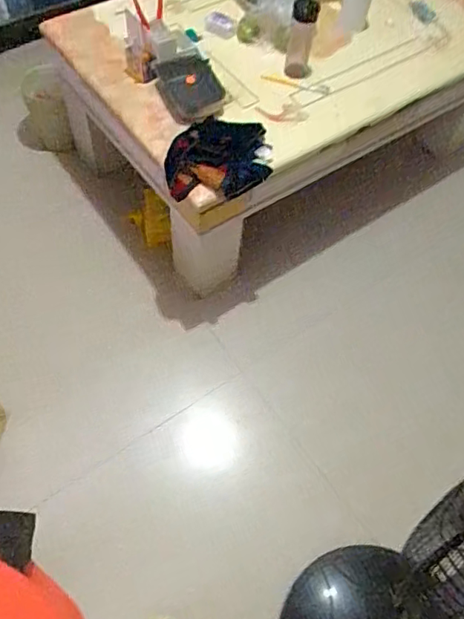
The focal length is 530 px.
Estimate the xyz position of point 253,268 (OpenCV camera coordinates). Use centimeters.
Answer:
(6.3, -12.1, 154.8)

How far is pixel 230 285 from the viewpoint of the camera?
1.55 meters

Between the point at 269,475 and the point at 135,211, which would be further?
the point at 135,211

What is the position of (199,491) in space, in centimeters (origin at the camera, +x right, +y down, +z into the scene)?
(-8.9, 49.6, 143.7)

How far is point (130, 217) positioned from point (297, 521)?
1.00 metres

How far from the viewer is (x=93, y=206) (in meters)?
1.71

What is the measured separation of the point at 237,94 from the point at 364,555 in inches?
45.83

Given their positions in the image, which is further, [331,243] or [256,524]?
[331,243]

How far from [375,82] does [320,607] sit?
127.2 cm

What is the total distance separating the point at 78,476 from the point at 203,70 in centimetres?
108.3

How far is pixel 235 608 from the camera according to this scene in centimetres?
128.9

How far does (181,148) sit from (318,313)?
24.22 inches

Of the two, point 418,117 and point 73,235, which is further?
point 73,235

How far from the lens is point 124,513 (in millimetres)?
1413

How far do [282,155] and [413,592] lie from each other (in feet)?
3.34

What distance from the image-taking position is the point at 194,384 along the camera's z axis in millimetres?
1522

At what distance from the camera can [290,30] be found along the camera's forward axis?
4.259 ft

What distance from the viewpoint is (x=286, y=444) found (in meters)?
1.45

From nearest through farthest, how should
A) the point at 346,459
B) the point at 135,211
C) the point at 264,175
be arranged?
the point at 264,175
the point at 346,459
the point at 135,211

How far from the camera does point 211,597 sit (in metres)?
1.30

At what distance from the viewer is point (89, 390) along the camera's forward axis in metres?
1.54

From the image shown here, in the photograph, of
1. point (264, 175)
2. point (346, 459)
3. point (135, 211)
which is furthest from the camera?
point (135, 211)

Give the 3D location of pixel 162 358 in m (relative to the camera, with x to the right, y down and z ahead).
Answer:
(-0.204, 0.146, 1.558)
